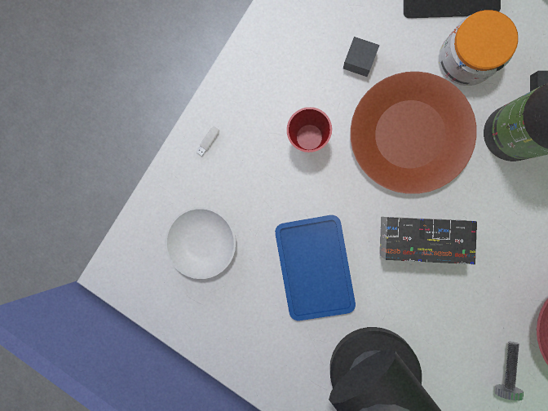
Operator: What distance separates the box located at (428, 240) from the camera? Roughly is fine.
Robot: Looks like 781 mm.
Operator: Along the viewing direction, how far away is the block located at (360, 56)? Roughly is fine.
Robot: The depth is 819 mm.
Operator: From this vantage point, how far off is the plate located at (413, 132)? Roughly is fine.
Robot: It's 850 mm away.
